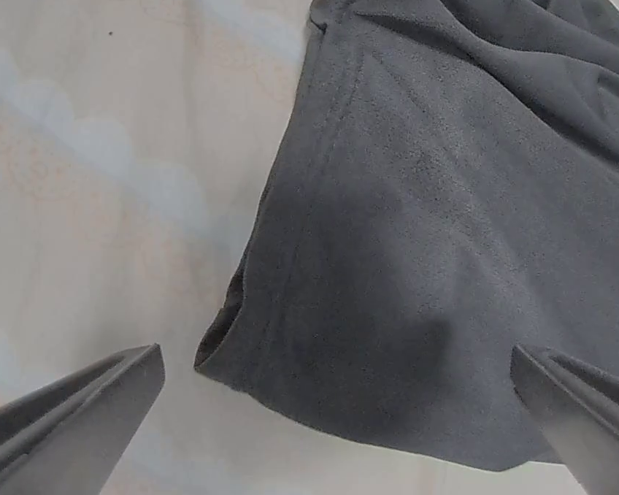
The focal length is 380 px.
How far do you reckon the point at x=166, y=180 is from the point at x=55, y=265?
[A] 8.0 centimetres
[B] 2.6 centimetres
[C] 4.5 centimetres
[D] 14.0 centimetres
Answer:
C
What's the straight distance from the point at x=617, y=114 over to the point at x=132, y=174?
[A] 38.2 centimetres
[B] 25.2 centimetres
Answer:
B
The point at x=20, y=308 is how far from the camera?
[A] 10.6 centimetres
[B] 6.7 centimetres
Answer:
A
